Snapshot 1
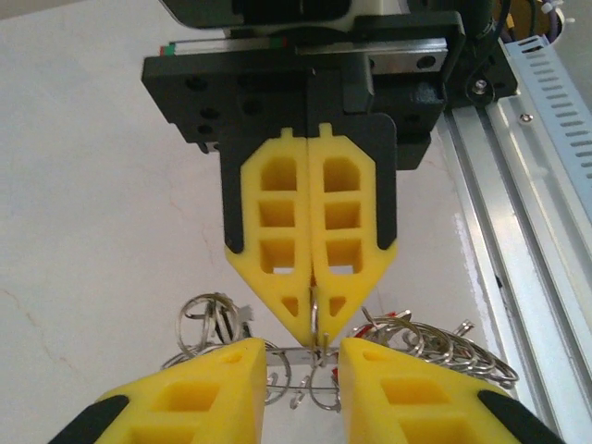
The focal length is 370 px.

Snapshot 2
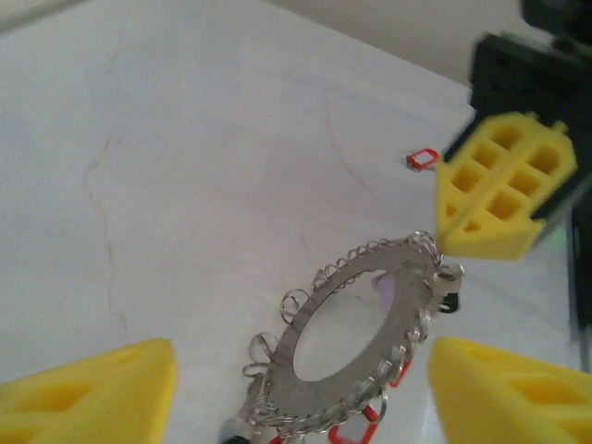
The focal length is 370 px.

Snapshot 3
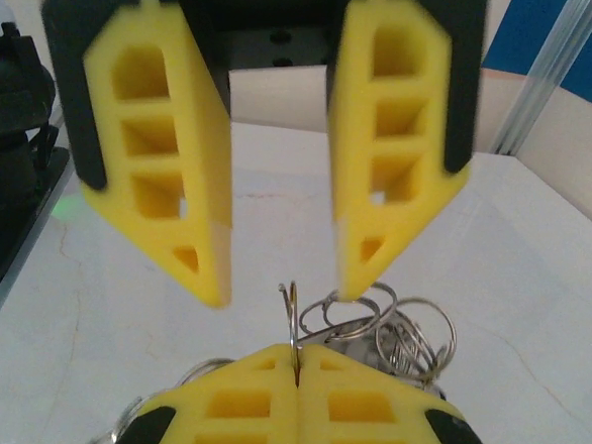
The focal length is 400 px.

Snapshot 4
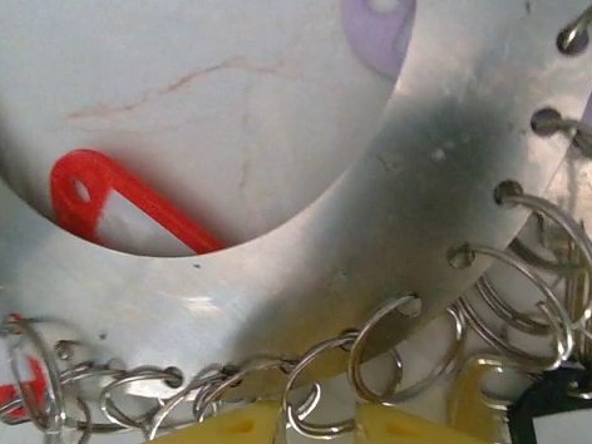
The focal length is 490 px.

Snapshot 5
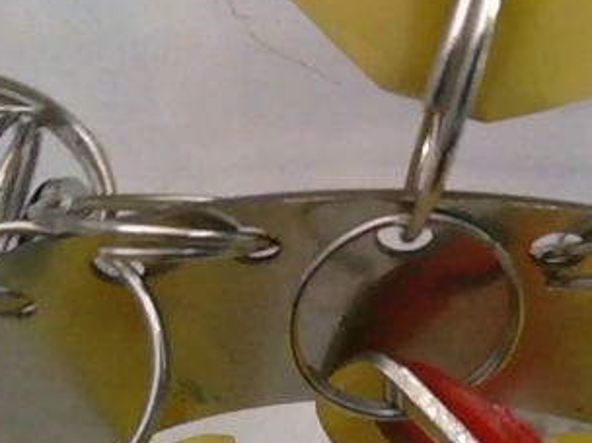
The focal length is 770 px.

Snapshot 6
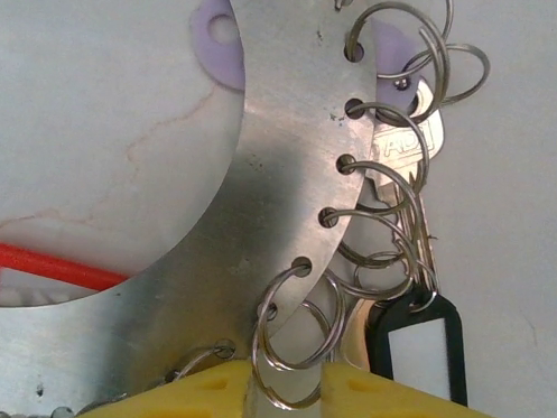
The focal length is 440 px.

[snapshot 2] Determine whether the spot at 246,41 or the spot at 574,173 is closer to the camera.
the spot at 574,173
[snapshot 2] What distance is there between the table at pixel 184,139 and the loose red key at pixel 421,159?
about 27.7 centimeters
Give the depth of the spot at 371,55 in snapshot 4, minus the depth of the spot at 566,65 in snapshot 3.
-59.6 centimeters
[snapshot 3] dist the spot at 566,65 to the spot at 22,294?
about 83.7 centimeters
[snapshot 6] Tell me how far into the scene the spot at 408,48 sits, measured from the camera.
about 9.9 centimeters
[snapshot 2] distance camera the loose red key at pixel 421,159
about 43.8 centimeters
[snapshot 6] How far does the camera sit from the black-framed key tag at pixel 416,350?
about 10.1 centimeters
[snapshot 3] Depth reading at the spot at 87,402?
about 23.9 centimeters
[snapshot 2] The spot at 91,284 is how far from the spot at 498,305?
about 35.3 centimeters
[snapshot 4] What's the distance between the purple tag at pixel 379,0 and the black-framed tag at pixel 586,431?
about 8.2 centimeters
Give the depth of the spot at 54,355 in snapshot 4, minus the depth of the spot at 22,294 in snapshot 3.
-19.1 centimeters
